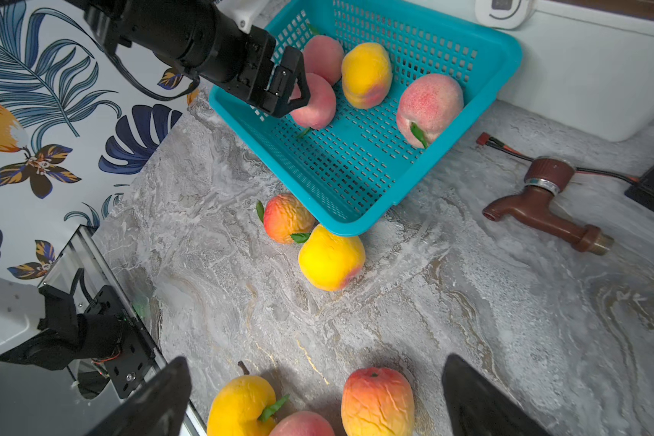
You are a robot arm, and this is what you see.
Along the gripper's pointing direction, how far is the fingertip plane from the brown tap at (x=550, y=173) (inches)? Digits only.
8.0
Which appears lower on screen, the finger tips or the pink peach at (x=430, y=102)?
the finger tips
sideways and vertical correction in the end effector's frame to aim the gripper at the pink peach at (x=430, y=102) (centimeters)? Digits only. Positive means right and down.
(12.6, -7.3)
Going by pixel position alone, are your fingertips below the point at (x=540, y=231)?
yes
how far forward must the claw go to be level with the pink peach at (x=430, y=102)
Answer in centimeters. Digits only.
26.1
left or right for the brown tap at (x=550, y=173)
right
